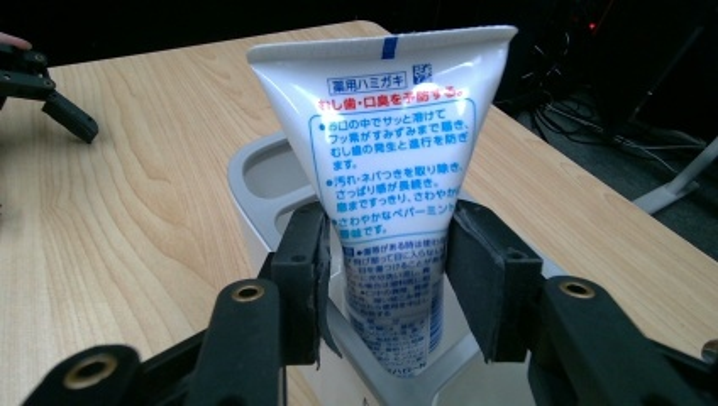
- distance camera the spot at (415, 332)
- 9.8 cm
- From this vantage point, how far off is the spot at (407, 171)?
- 8.5 cm
- Straight-line distance, the spot at (415, 332) to the spot at (579, 114)?
- 210.6 cm
- Would you say the spot at (363, 208) or the spot at (93, 359) is farther from the camera?
- The spot at (363, 208)
- Checking: how far is the spot at (349, 34) from my camera right now?
- 50.9 cm
- What's the depth to the spot at (403, 195)?
- 8.6 cm
- If I'm looking through this camera, how far away is the spot at (579, 114)?
- 183.2 cm
- In the actual world, the spot at (407, 171) is how far from the spot at (363, 208)?
- 1.3 cm
